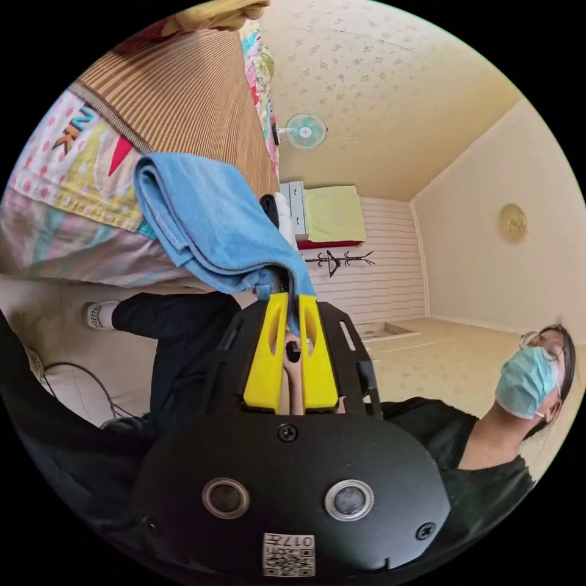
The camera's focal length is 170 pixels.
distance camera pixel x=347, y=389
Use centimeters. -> Approximately 6.5 centimeters.
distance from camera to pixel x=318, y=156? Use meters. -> Roughly 1.871 meters from the viewpoint.
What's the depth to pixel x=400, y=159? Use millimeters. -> The depth is 1734 millimeters.
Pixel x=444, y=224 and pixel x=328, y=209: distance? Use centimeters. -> Best guess: 204.0 centimeters.
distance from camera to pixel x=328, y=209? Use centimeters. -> It's roughly 252.0 centimeters from the lens.
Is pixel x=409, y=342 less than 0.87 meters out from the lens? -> No.
